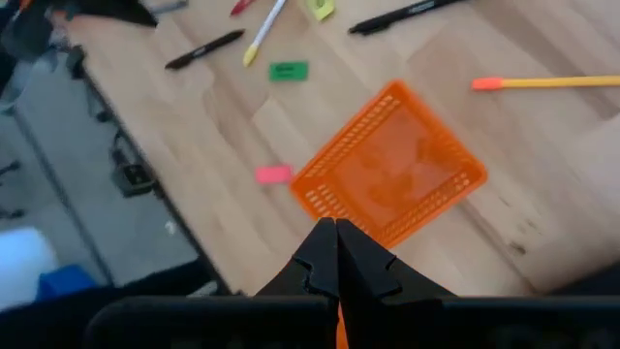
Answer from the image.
**Question:** Relative to my fingertips, how far to the side is the orange bin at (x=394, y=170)?
**Answer:** Right 83 mm.

**Question:** How far away along the pointing direction is the orange bin from the gripper fingertips?
**Answer:** 219 mm.

